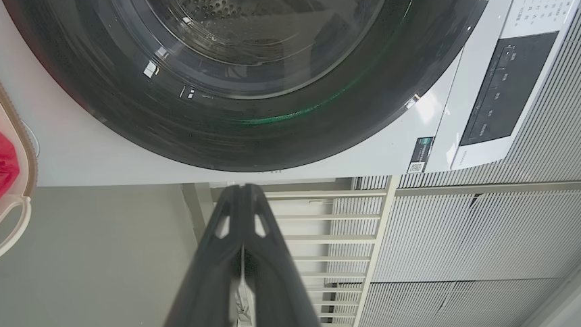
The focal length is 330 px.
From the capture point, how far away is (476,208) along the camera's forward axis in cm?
216.1

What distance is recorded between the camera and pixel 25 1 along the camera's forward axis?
0.974 feet

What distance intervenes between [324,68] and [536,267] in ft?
9.146

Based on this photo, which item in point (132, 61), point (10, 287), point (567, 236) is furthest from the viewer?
point (567, 236)

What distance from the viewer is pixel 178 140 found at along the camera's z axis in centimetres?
43.4

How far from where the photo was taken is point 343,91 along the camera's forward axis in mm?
429

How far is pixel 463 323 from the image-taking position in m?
2.900

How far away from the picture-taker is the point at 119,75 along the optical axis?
385 millimetres

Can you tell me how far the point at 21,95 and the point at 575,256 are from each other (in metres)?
3.165

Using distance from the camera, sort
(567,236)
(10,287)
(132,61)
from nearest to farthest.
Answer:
(132,61) → (10,287) → (567,236)

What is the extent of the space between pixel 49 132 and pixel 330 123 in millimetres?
387

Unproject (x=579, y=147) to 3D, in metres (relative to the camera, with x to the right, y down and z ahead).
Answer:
(1.527, -0.085, 1.909)

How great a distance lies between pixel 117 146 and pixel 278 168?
23.5cm

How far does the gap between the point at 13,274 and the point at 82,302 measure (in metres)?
0.312

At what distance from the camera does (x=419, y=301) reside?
2.723 meters

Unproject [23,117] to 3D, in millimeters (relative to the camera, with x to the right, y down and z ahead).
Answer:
(-358, -63, 392)

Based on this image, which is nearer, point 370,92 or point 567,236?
point 370,92

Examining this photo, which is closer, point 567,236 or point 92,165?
point 92,165

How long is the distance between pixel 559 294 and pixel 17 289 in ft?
11.017

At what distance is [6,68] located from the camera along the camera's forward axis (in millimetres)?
354

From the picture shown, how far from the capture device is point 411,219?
2201mm

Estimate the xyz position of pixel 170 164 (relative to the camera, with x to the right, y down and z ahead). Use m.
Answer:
(-0.177, 0.003, 0.470)
